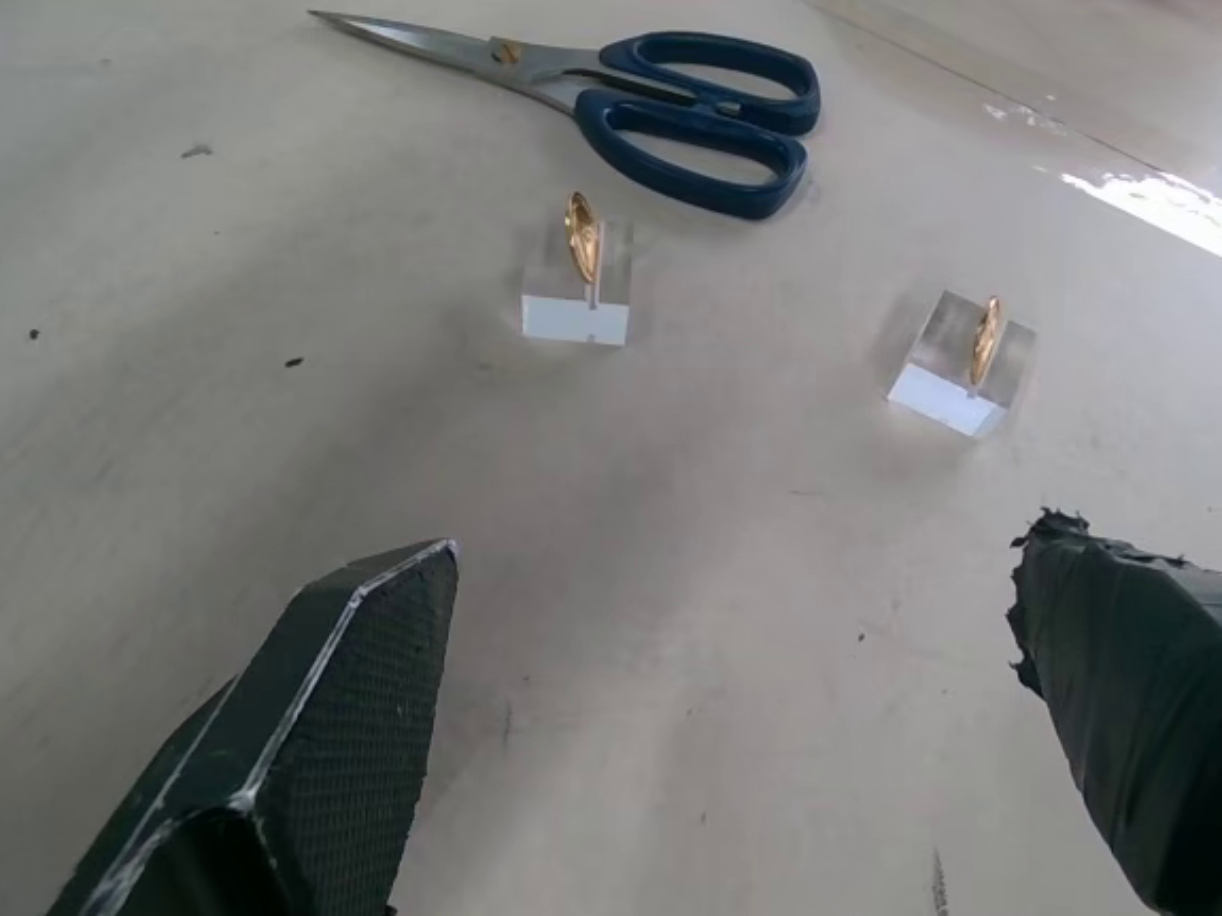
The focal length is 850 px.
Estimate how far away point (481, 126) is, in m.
0.266
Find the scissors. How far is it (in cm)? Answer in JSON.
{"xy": [659, 100], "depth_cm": 28.6}
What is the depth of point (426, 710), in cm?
8.9
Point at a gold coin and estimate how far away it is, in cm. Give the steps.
Pixel: (579, 222)
Opposite edges: (582, 196), (582, 279)
Size in the image = 279 - 196 = 83 px
True size ≈ 2.3 cm
Distance = focal length × true size / size in the image = 850 × 2.3 / 83 = 23.6 cm
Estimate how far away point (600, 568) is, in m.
0.192
